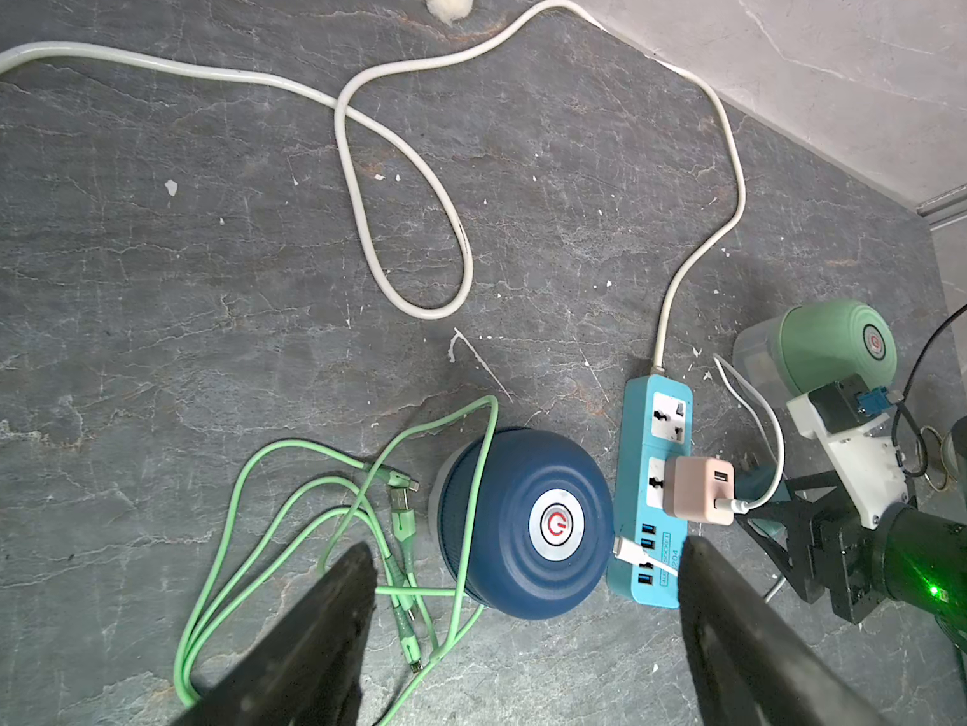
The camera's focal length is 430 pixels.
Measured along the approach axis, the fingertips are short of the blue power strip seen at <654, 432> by 206 mm.
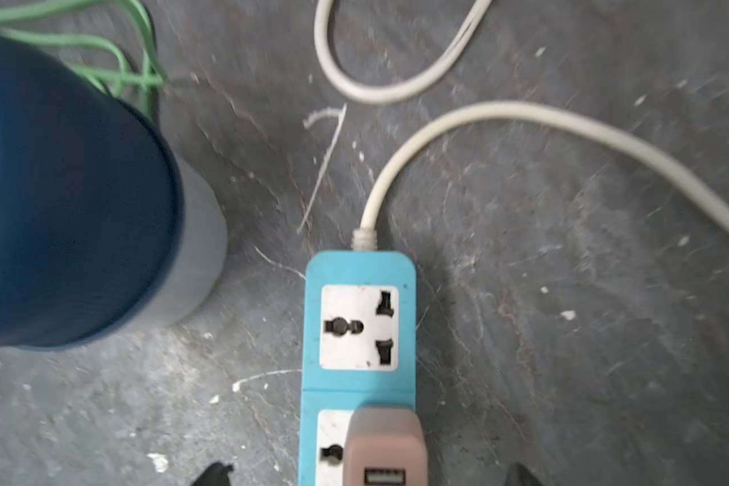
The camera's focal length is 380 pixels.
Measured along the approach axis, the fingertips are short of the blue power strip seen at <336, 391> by 56 mm.
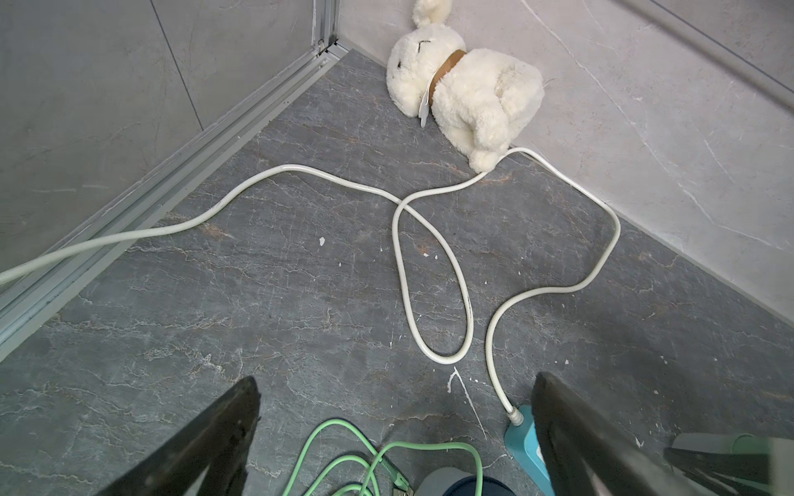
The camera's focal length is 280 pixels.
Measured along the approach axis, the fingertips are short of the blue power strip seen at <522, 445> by 91 mm.
